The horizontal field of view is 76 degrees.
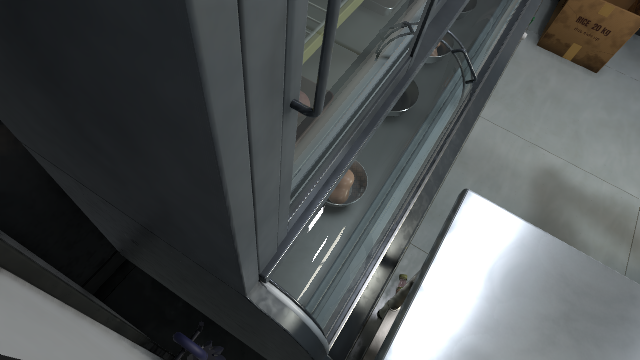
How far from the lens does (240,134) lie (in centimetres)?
35.0

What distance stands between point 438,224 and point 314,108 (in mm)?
1442

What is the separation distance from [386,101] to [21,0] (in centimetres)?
74.8

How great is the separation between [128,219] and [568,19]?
7.812 feet

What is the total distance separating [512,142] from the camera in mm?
2000

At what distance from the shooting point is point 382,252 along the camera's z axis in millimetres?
1047

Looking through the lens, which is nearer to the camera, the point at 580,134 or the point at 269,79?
the point at 269,79

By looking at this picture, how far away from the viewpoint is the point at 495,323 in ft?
2.43

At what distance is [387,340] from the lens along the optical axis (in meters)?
0.71

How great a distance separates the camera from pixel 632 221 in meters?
1.84

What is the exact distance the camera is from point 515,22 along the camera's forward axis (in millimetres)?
1576

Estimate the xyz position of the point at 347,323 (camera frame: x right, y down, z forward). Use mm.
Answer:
(64, 336, 966)

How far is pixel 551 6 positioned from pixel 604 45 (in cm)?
55.2

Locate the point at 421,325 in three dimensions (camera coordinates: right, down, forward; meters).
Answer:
(0.178, 0.255, 0.724)

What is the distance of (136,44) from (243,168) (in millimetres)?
153

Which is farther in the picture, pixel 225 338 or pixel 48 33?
pixel 225 338

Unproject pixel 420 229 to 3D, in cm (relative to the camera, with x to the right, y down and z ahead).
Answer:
(41.7, 20.5, 171.2)

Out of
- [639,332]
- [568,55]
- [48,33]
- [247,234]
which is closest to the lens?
[48,33]

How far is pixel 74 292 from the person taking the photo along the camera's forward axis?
47.8 cm

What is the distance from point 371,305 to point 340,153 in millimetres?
423

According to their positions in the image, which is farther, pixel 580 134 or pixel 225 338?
pixel 580 134

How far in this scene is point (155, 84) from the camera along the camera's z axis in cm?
30.3

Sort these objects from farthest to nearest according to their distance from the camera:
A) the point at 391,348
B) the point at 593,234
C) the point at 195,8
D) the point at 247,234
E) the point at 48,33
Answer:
the point at 593,234 → the point at 391,348 → the point at 247,234 → the point at 48,33 → the point at 195,8
